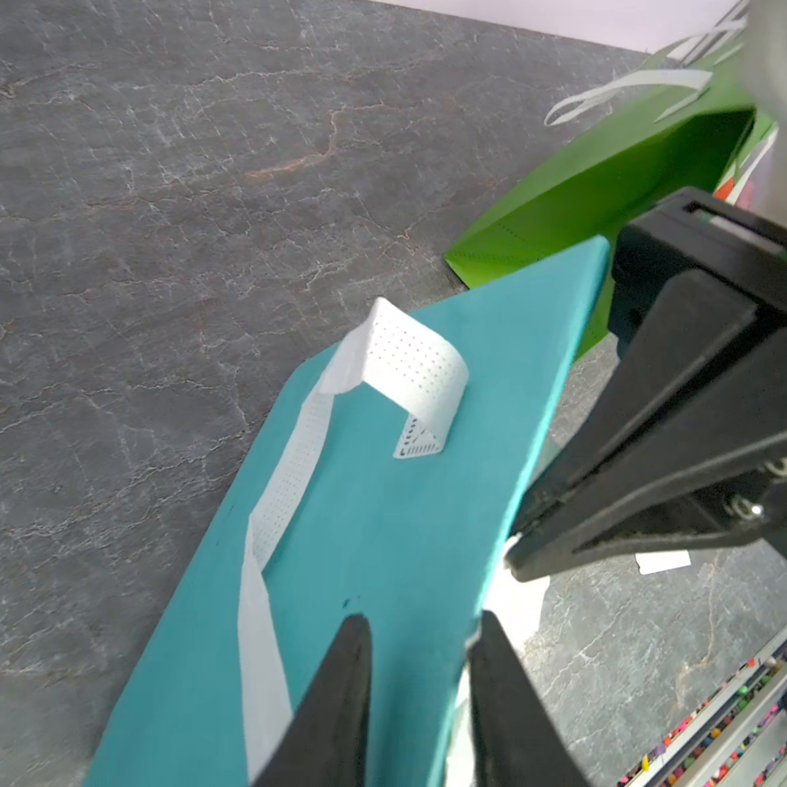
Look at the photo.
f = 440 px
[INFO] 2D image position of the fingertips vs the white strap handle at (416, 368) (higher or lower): lower
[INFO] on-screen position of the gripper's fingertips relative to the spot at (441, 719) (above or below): above
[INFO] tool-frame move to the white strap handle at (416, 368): right: 0 inches, then up: 2 inches, then forward: 2 inches
